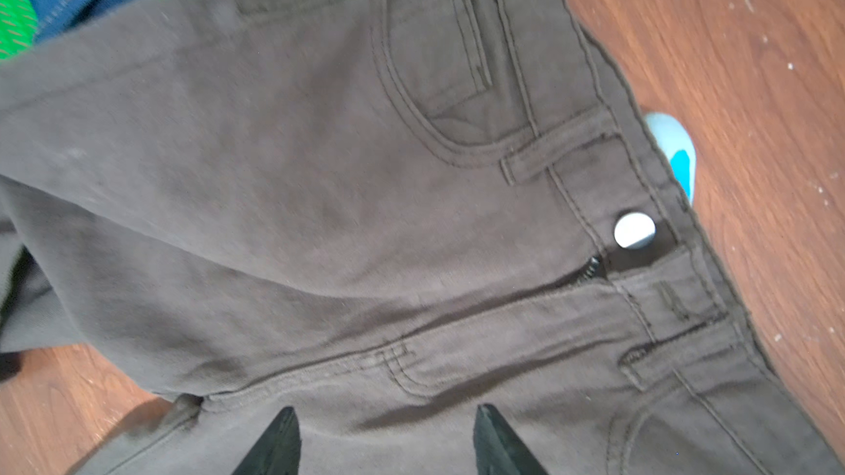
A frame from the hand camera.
Q1. With respect to the gripper, is the fly seen at (444, 314) located on the left or on the right?
A1. Measured against the claw, the fly seen at (444, 314) lies right.

Q2. Along the gripper's forward direction, how far do the fingertips have left to the fly seen at (444, 314)?
A2. Along the gripper's pointing direction, the fly seen at (444, 314) lies ahead of the fingertips by 9.2 cm.

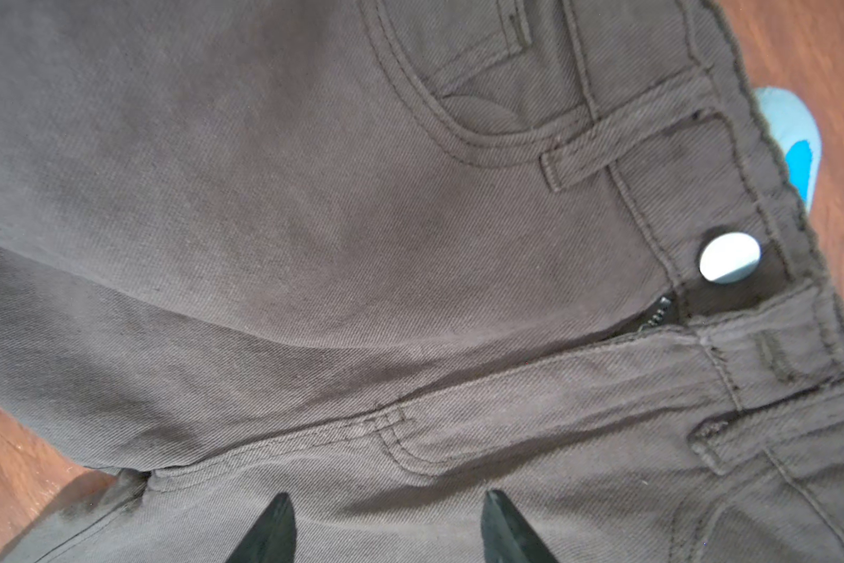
Q3. With respect to the gripper, is the waistband seen at (760, 351) located on the left or on the right?
A3. Measured against the claw, the waistband seen at (760, 351) lies right.

Q4. Along the gripper's forward direction, how far do the fingertips have left to the waistband seen at (760, 351)?
A4. Along the gripper's pointing direction, the waistband seen at (760, 351) lies ahead of the fingertips by 4.5 cm.

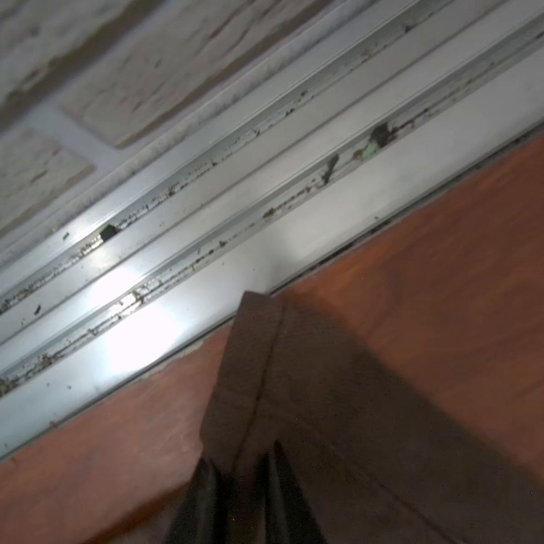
Q5. With respect to the gripper, is the metal rail seen at (145, 263) located on the left or on the right?
A5. Measured against the claw, the metal rail seen at (145, 263) lies left.

Q6. Along the gripper's forward direction, how far do the fingertips have left to the metal rail seen at (145, 263)?
A6. Along the gripper's pointing direction, the metal rail seen at (145, 263) lies ahead of the fingertips by 5.6 cm.

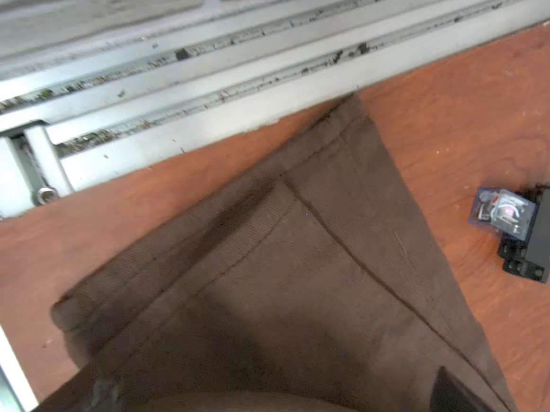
Q7. With respect to the gripper, is the trousers seen at (300, 280) located on the left or on the right?
A7. Measured against the claw, the trousers seen at (300, 280) lies right.

Q8. Along the gripper's forward direction, how far do the fingertips have left to the trousers seen at (300, 280)?
A8. Along the gripper's pointing direction, the trousers seen at (300, 280) lies ahead of the fingertips by 9.8 cm.

